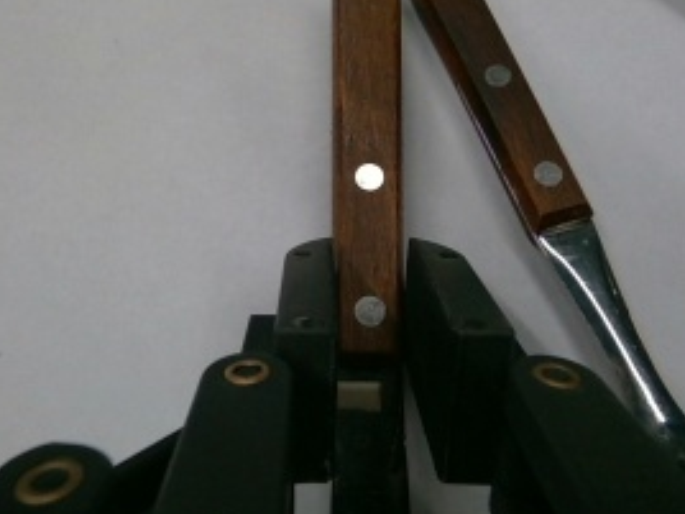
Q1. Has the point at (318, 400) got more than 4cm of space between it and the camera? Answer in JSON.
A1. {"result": true}

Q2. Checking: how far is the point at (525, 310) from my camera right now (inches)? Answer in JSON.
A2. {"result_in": 4.6}

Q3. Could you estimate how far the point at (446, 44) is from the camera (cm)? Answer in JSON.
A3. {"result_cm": 13.2}

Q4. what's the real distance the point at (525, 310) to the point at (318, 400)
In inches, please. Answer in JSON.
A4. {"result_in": 2.4}

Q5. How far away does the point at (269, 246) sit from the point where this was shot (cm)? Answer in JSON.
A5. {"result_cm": 12.2}

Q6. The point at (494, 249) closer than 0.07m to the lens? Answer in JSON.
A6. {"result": false}

